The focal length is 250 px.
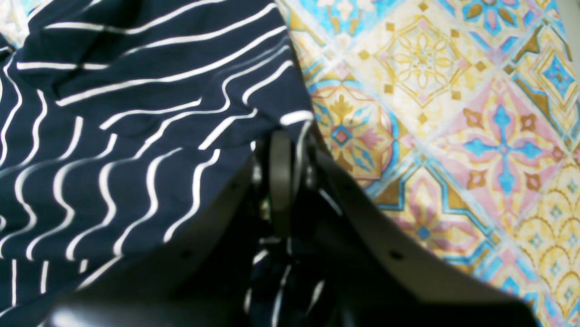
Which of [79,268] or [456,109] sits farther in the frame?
[456,109]

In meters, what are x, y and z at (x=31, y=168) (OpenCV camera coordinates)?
(-0.151, 0.003, 0.143)

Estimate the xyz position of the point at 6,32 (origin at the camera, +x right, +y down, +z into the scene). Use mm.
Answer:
(-210, -97, 178)

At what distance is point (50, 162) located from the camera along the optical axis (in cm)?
14.6

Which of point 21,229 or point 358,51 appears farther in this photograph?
point 358,51

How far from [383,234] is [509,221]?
0.605 feet

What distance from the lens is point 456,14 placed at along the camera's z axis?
0.209 meters

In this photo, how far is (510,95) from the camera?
20.0 cm

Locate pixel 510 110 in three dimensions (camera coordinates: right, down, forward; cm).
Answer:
(17.7, -4.3, 19.8)

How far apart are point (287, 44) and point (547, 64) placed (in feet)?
0.742

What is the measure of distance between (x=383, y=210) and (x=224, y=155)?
11.7 cm

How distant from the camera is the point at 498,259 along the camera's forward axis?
177mm

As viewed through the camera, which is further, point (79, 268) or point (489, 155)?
point (489, 155)

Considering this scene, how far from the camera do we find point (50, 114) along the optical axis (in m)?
0.149

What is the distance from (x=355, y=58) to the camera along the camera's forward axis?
0.642 feet

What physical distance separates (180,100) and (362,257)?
0.487 ft

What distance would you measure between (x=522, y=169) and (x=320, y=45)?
0.184m

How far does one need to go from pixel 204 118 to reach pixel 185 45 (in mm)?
52

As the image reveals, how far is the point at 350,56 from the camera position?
0.196 metres

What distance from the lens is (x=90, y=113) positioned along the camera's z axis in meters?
0.153

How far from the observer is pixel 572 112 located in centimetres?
20.2
